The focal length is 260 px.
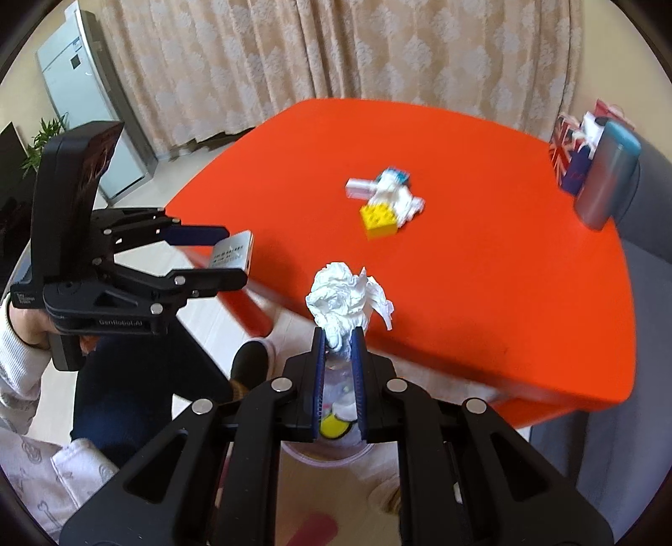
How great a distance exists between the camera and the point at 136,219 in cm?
17.0

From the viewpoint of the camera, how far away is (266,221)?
1.019ft

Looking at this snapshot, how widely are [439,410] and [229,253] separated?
0.585ft

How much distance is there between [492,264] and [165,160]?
2.47 m

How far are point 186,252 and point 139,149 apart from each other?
6.500 feet

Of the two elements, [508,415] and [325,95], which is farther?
[325,95]

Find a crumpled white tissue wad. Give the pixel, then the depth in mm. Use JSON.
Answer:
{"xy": [347, 300], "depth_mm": 130}

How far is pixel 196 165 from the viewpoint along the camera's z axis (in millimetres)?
1521

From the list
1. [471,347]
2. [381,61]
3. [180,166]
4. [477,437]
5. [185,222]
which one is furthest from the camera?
[180,166]

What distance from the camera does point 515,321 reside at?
0.19 m

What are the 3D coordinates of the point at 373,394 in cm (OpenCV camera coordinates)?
(1.2, 4.0, 7.7)

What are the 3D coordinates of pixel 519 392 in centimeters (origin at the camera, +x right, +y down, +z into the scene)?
(16.7, 11.0, 17.2)

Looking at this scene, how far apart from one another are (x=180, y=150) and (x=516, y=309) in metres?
2.28

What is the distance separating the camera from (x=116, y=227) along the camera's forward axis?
148mm

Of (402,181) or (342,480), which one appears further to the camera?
(342,480)

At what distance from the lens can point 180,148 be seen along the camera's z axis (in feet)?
5.36

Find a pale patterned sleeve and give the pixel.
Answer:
[15, 349]

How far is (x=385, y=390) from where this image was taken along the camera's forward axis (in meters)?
0.07

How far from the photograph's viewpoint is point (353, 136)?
41.2cm
